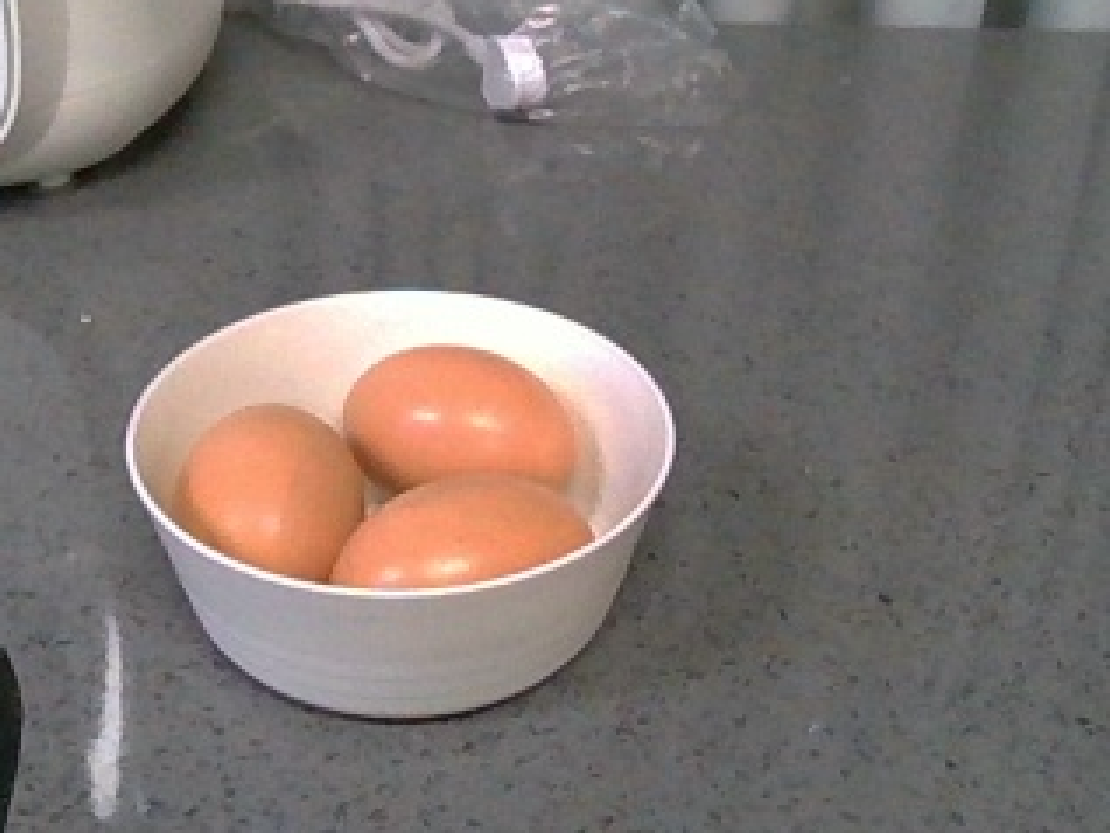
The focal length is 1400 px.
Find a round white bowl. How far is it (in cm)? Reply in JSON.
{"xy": [477, 645], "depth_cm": 27.0}
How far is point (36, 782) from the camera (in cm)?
27.6
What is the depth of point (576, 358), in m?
0.335
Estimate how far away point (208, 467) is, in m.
0.299
